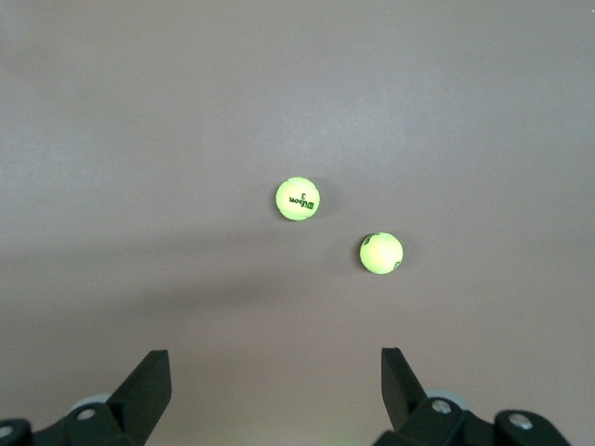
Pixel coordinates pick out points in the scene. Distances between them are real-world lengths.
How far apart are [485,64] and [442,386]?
1.879ft

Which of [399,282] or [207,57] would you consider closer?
[207,57]

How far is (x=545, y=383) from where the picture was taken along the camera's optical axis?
67.1 centimetres

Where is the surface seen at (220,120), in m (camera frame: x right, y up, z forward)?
(-0.130, 0.171, 0.590)

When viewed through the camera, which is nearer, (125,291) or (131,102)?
(131,102)

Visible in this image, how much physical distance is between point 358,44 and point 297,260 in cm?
37.2

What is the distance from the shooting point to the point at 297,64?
1.905 feet

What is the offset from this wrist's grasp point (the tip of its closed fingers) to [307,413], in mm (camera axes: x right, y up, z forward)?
(25, -292, 504)

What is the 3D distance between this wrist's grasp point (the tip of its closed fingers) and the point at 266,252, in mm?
462

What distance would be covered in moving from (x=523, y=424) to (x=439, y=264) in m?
0.572

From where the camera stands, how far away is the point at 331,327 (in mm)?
645

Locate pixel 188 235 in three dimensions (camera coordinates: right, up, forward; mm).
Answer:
(-191, -19, 616)

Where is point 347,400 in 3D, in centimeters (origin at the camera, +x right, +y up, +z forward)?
(8.9, -32.9, 66.6)

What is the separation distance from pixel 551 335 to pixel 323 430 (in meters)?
0.460

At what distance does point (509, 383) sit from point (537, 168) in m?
0.399

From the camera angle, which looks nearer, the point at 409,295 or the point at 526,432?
the point at 526,432

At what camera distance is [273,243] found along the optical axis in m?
0.621

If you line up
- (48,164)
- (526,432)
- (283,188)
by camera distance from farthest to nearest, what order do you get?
(48,164), (283,188), (526,432)

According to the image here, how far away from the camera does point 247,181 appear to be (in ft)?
1.987

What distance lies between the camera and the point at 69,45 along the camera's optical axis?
56.8 centimetres

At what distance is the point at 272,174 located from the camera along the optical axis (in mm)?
605

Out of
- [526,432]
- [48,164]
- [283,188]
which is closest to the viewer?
[526,432]

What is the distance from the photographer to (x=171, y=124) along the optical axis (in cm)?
58.9

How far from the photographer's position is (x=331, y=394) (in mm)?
663

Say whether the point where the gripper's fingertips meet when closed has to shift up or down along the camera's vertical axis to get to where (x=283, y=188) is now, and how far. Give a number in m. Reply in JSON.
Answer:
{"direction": "up", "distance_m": 0.116}

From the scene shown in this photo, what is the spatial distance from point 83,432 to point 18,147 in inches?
26.09

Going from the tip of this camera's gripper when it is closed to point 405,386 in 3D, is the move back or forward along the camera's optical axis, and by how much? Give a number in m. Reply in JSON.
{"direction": "back", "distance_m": 0.046}
